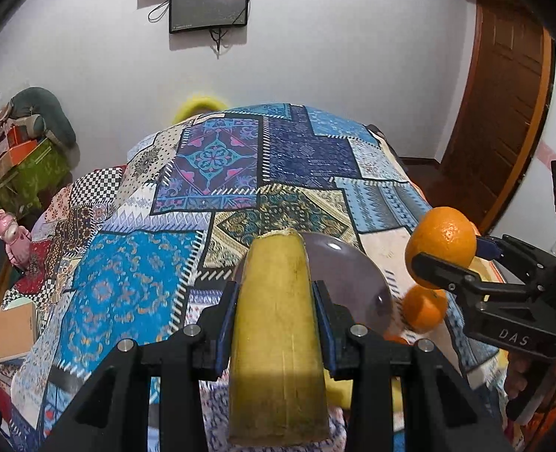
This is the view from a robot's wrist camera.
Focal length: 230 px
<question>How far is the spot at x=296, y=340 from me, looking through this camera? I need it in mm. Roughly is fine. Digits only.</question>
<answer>80</answer>
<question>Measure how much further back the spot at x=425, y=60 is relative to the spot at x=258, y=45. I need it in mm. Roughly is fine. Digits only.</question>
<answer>164</answer>
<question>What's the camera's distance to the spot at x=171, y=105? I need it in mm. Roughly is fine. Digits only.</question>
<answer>1065</answer>
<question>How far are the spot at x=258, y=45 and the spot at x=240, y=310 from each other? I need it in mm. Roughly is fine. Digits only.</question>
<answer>1336</answer>
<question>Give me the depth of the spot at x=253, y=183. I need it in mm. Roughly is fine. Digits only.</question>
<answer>417</answer>
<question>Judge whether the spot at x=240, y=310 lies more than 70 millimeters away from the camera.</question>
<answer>Yes.</answer>
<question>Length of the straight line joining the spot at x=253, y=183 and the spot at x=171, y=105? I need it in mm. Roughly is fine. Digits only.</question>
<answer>1047</answer>
